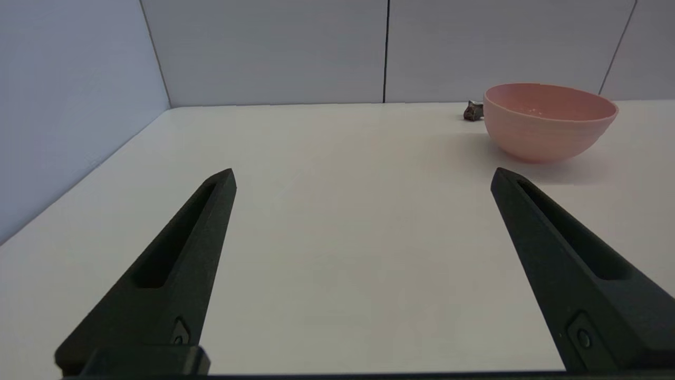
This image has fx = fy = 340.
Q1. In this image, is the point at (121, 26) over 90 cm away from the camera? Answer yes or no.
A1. No

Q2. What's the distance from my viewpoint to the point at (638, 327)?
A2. Roughly 0.06 m

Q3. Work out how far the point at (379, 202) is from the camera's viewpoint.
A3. Roughly 0.37 m

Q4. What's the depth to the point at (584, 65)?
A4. Roughly 0.60 m

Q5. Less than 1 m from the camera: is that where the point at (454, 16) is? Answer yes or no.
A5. Yes

